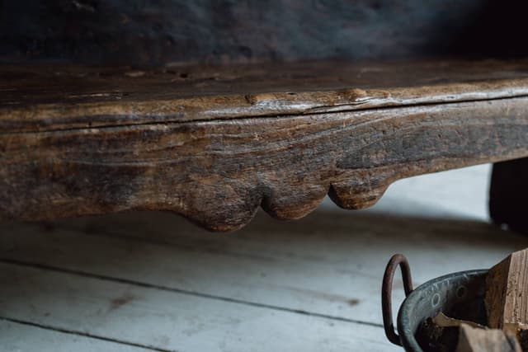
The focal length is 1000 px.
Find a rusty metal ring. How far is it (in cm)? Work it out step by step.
Position in the image: (389, 291)
Opposite edges: (388, 340), (398, 254)
Size in pixels = √((398 − 388)² + (340 − 254)²) = 87 px
True size ≈ 11.5 cm
Depth = focal length × true size / size in pixels = 1000 × 11.5 / 87 = 132.2 cm
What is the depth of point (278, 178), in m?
1.46
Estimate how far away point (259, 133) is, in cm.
143.3
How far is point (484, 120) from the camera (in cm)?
163.8
